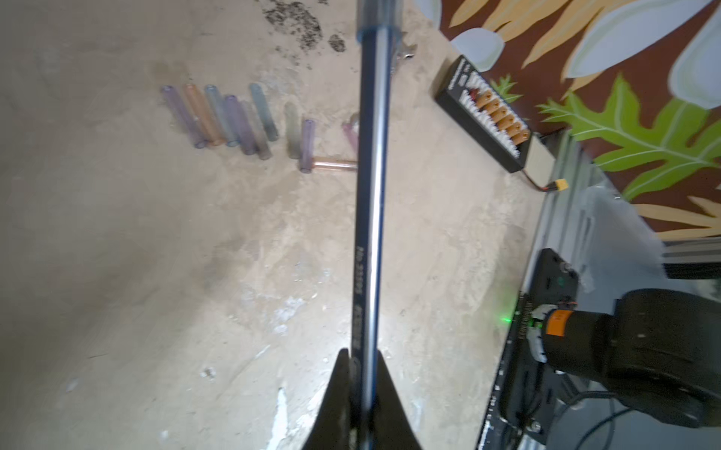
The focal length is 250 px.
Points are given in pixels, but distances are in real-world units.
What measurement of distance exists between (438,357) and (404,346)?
0.135 ft

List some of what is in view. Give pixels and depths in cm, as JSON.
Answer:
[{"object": "dark blue pencil", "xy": [370, 194], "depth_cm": 5.9}]

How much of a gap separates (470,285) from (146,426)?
0.955 feet

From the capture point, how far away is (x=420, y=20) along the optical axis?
324 millimetres

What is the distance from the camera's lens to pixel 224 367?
18.1cm

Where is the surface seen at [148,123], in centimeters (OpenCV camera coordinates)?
(-15.7, -7.0, 18.8)

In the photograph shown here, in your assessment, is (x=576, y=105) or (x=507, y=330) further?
(x=576, y=105)

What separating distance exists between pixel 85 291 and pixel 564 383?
461 millimetres

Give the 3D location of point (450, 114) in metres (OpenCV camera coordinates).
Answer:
(0.112, -0.124, 0.310)

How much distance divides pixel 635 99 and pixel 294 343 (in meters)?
0.501

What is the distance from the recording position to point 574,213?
376 millimetres

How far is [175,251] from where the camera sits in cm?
18.1

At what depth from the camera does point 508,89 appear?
0.411m

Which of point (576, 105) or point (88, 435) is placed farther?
point (576, 105)

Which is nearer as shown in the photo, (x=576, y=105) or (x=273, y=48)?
(x=273, y=48)

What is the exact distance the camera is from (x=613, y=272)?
0.389 m

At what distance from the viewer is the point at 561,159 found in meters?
0.391

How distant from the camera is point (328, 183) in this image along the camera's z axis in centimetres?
23.6
